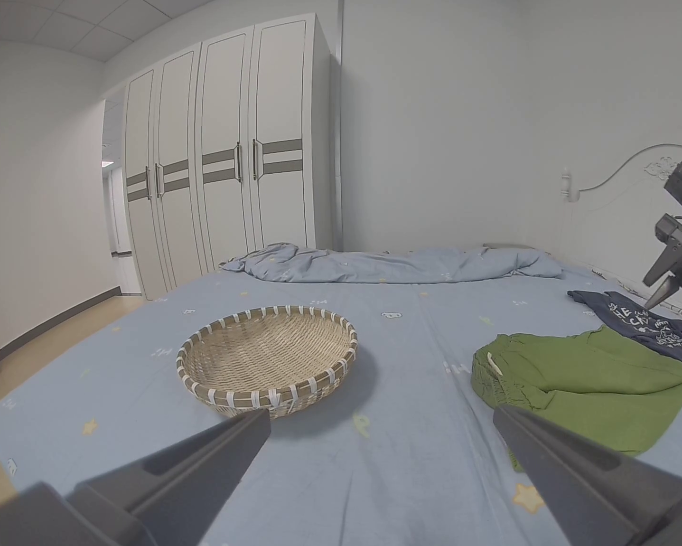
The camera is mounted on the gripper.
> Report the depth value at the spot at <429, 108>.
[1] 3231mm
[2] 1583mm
[2]
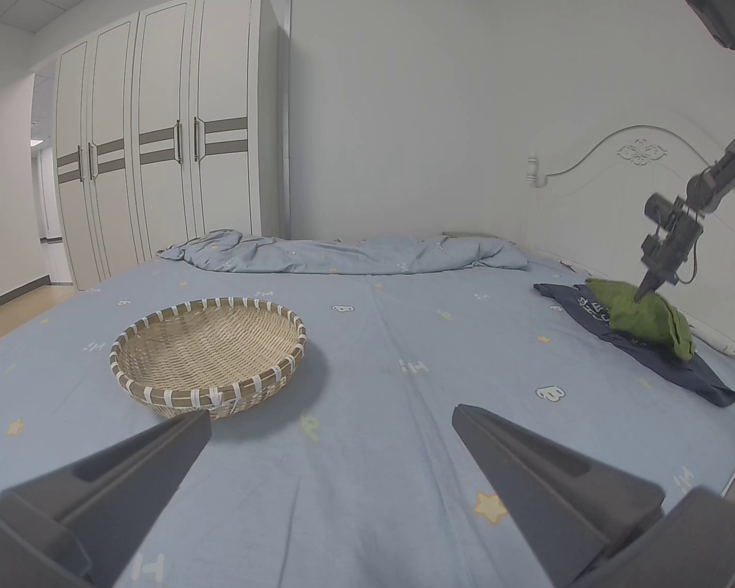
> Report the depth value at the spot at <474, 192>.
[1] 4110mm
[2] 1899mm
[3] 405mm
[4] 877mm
[2]
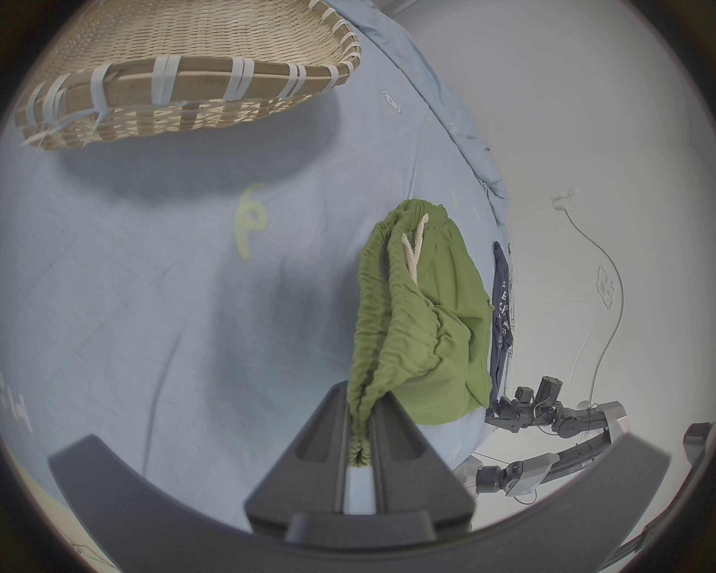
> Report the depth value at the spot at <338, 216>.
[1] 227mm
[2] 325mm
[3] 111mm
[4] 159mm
[4]
